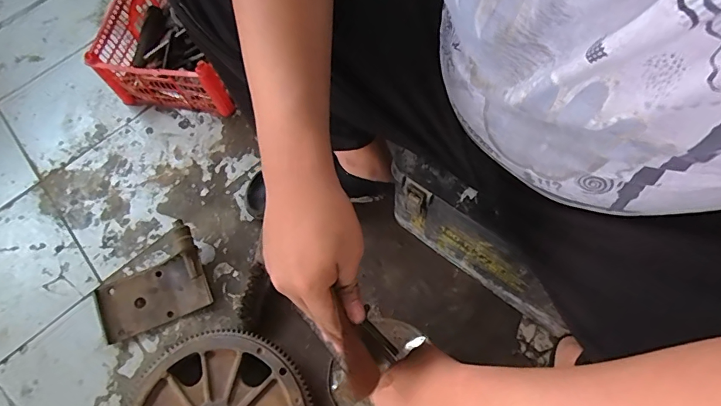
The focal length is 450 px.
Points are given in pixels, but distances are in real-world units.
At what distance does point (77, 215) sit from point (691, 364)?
0.980 meters

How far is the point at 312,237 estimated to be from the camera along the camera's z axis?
33.9cm

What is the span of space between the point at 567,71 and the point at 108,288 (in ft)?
2.662

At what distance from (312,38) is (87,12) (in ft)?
3.177

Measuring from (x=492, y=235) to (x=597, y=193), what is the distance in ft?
0.755

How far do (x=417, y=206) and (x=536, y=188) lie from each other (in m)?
0.272

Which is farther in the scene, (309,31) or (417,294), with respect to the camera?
(417,294)

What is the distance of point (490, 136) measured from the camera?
418 millimetres

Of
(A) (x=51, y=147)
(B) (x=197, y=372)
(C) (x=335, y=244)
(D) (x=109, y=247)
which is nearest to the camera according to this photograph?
(C) (x=335, y=244)

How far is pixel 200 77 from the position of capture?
32.69 inches

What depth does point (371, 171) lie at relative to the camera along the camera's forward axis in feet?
2.457

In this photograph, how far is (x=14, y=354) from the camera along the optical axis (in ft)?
2.530

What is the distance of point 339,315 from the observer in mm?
360

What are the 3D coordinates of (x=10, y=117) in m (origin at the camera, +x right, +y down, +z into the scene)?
(-0.776, -0.190, 0.965)

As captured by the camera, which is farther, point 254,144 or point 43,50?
point 43,50

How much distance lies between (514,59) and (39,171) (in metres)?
0.977

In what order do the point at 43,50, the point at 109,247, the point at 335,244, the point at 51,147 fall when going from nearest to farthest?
the point at 335,244 → the point at 109,247 → the point at 51,147 → the point at 43,50

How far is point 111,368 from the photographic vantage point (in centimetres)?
75.9

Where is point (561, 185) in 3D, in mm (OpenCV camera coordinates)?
(175, -15, 394)

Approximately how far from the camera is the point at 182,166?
0.915 meters

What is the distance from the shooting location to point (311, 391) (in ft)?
2.382

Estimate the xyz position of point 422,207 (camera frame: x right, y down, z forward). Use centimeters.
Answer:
(9.3, 0.7, 67.8)

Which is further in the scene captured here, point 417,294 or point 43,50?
point 43,50
